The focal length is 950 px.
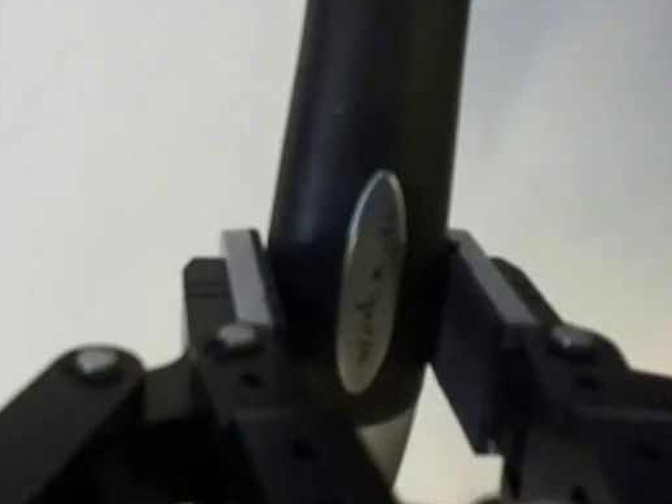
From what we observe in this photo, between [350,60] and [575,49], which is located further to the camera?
[575,49]

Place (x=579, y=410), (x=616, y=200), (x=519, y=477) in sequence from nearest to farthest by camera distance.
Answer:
(x=579, y=410)
(x=519, y=477)
(x=616, y=200)

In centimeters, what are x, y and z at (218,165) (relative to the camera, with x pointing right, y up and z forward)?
(-3.6, 2.6, 28.8)

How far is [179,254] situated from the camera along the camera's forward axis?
1.013 feet

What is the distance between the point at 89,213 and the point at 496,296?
0.176 meters

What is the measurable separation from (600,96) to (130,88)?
13.6 centimetres

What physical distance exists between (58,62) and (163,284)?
0.089 meters

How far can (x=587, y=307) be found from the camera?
1.132 ft

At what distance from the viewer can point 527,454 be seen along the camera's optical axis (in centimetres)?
13.4

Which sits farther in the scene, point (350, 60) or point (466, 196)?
point (466, 196)

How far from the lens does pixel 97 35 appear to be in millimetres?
254

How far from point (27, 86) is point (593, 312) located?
20.6 centimetres

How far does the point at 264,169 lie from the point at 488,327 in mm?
155

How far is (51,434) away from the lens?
4.08 inches

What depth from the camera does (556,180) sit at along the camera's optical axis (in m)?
0.307

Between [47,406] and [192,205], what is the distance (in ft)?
0.627

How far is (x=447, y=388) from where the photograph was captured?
0.546ft

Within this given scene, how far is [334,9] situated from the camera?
14.4cm

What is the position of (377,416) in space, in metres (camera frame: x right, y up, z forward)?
(0.006, -0.027, 0.161)

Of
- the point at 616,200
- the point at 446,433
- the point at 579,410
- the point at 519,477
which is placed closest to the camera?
the point at 579,410

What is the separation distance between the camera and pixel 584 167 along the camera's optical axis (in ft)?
1.003

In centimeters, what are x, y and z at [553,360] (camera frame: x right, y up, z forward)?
(2.8, -1.4, 13.3)

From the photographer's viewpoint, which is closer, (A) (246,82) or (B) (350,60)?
(B) (350,60)
